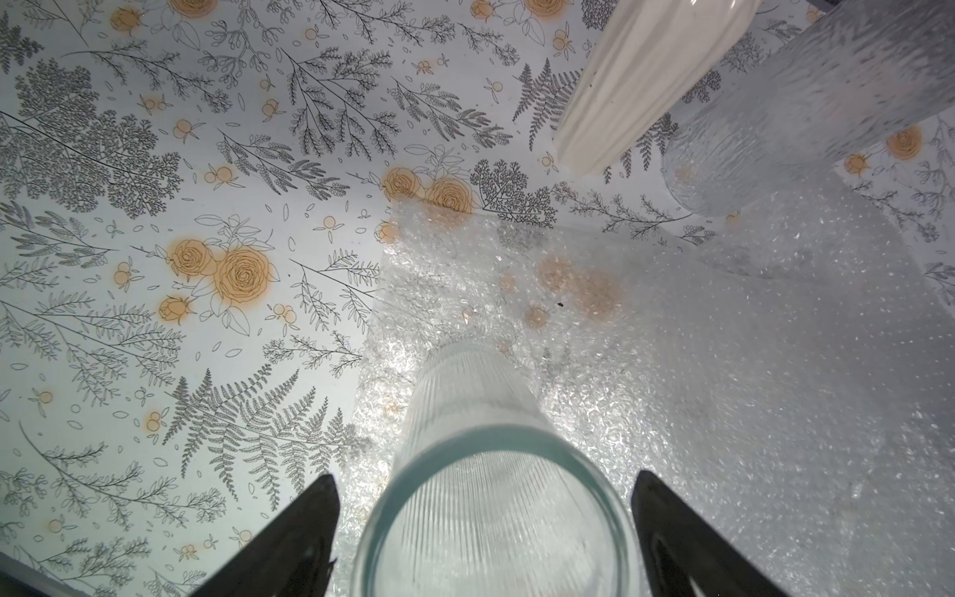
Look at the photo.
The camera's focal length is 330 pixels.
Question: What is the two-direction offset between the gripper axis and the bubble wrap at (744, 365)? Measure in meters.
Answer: right by 0.228 and down by 0.091

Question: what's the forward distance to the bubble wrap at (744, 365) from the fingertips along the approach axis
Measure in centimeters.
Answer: 17.9

